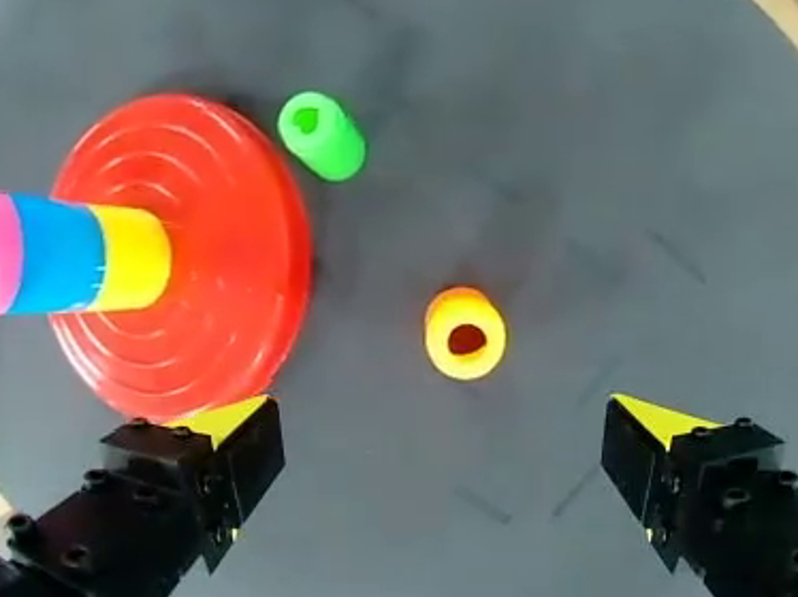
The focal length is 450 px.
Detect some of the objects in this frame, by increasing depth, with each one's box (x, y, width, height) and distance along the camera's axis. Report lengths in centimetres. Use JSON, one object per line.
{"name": "orange cylinder", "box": [425, 286, 81, 94], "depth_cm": 15.9}
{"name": "green cylinder", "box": [277, 92, 88, 89], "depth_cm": 16.1}
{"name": "red plastic stacking toy", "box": [49, 94, 263, 326], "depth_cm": 18.2}

